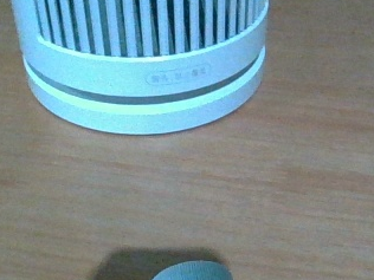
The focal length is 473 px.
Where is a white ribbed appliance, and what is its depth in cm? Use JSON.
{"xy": [140, 14], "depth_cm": 19.0}
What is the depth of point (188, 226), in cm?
18.3
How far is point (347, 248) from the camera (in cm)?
18.0
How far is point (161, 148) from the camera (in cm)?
21.8
